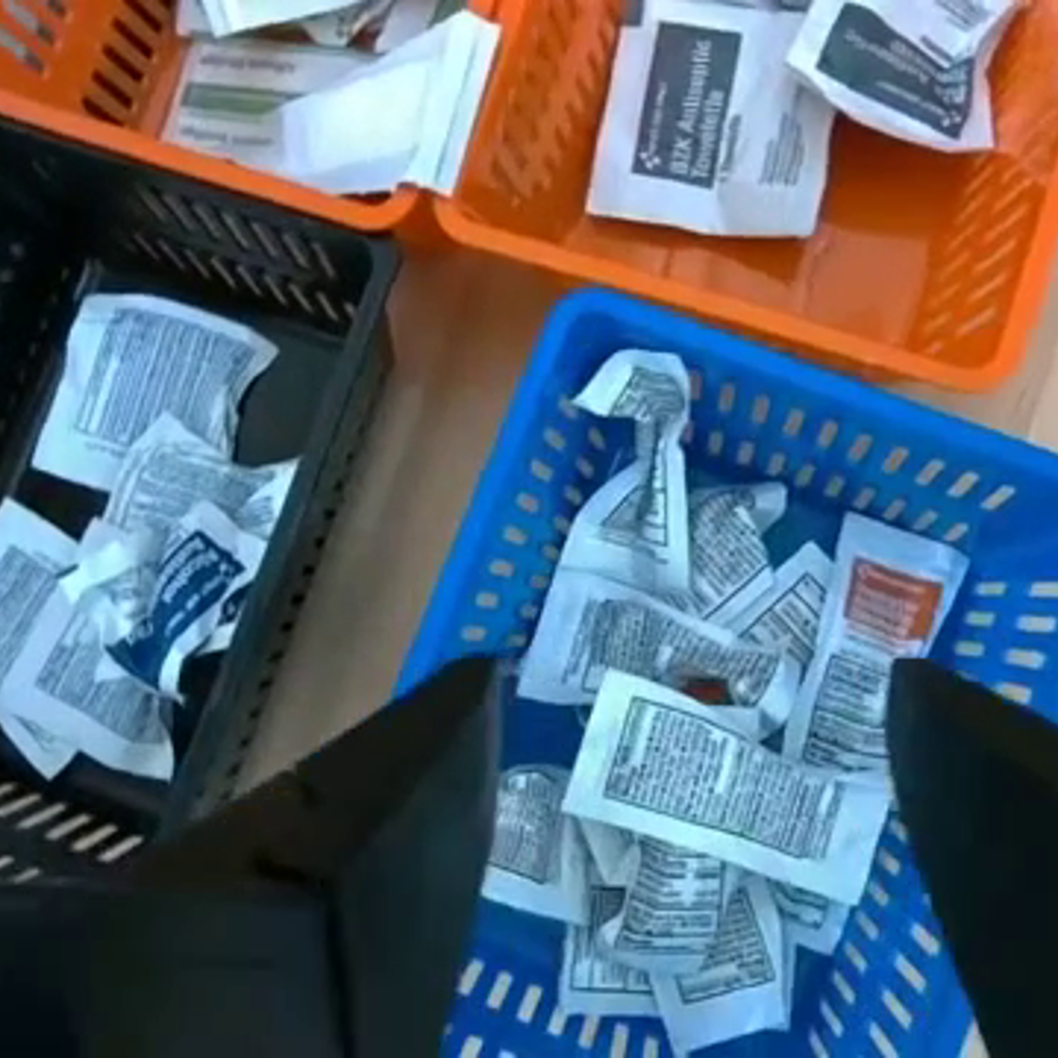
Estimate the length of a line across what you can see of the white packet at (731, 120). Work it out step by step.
Real span ≈ 5.2 cm
Edge pixels: (609, 100), (827, 137)
Span in pixels = √((827 − 609)² + (137 − 100)²) = 221 px
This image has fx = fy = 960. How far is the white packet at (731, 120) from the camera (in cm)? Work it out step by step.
Depth = focal length × real span ÷ span in pixels = 960 × 5.2 ÷ 221 = 22.6 cm
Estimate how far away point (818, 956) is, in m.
0.21
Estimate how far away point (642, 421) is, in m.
0.20
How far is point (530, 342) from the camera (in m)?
0.23
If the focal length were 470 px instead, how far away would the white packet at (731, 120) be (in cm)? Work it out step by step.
Depth = focal length × real span ÷ span in pixels = 470 × 5.2 ÷ 221 = 11.1 cm
